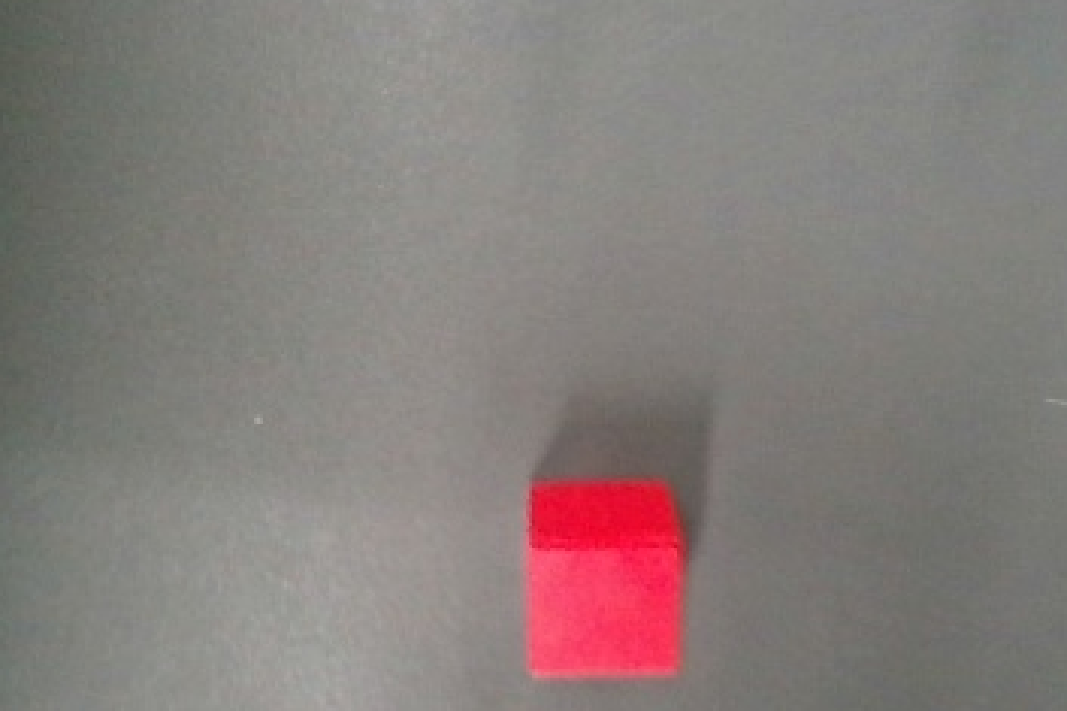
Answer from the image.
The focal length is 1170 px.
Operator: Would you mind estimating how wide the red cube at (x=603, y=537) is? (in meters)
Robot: 0.034 meters
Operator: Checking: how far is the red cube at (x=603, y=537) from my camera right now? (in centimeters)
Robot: That's 26.4 centimeters.
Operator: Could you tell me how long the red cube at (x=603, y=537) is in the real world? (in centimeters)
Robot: Somewhere around 4.9 centimeters.
